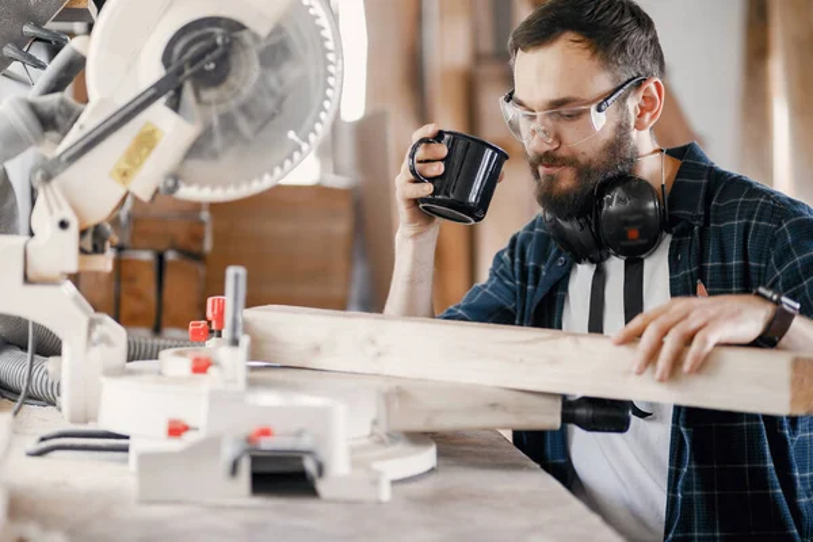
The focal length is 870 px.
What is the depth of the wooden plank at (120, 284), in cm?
358.8
